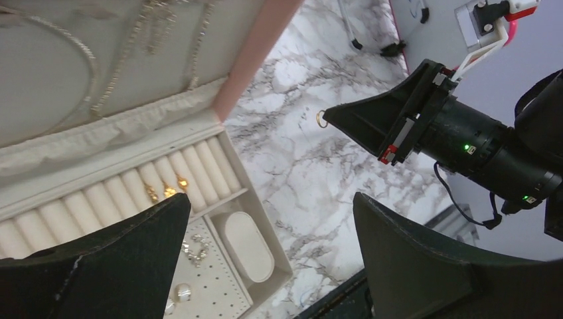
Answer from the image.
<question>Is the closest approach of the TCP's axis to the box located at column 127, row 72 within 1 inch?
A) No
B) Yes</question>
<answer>A) No</answer>
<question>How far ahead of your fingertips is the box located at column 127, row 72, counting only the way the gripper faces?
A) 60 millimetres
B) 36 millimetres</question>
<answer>A) 60 millimetres</answer>
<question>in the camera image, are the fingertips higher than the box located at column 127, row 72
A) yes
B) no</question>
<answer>B) no</answer>
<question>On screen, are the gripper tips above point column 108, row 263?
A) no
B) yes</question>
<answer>B) yes</answer>
